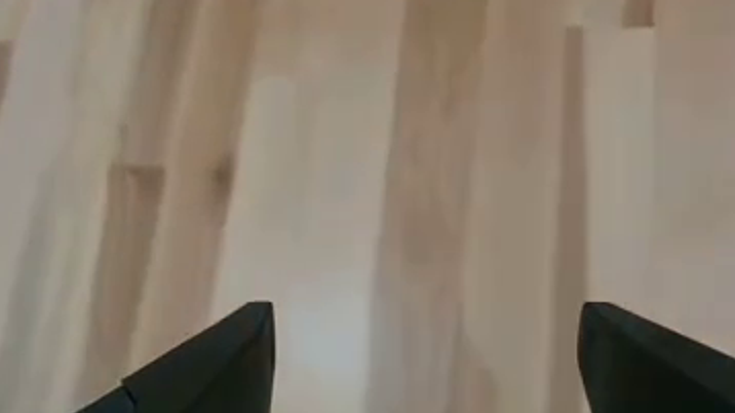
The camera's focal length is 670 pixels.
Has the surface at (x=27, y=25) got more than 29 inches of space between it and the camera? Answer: Nope.
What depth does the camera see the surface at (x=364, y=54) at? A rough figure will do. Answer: 15 inches.
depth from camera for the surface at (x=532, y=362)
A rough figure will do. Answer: 12 inches.
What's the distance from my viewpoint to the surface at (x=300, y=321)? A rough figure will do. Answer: 13 inches.
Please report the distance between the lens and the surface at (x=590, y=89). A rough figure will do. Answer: 14 inches.
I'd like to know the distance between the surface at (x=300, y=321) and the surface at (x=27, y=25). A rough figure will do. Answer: 11 inches.
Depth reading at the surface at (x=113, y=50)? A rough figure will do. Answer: 16 inches.
